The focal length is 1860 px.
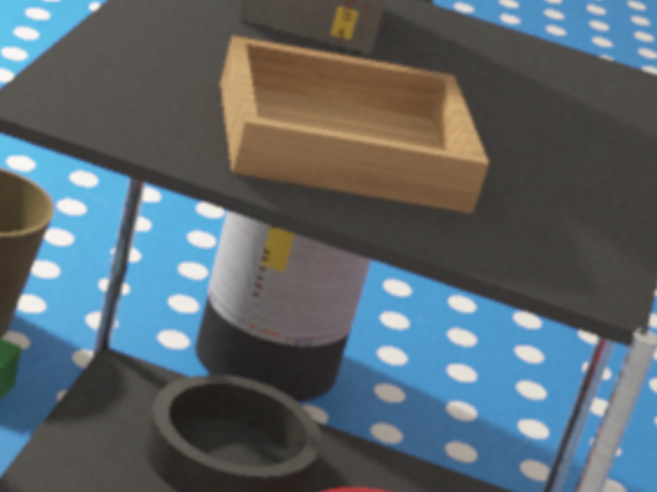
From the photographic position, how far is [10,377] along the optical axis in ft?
3.340

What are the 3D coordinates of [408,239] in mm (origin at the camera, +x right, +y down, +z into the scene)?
(30, -3, 708)

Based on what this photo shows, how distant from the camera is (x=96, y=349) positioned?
107.6 cm

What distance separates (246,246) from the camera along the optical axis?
3.441 ft

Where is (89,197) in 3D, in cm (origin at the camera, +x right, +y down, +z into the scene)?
(-16.1, -3.3, 124.8)

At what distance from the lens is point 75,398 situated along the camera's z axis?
3.360ft

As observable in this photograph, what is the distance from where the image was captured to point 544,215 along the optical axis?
755 millimetres

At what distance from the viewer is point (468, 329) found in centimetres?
121.6

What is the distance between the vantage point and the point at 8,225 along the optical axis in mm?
1085

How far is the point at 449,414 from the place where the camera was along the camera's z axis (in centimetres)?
111.8

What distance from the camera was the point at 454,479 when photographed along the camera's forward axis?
1.047m
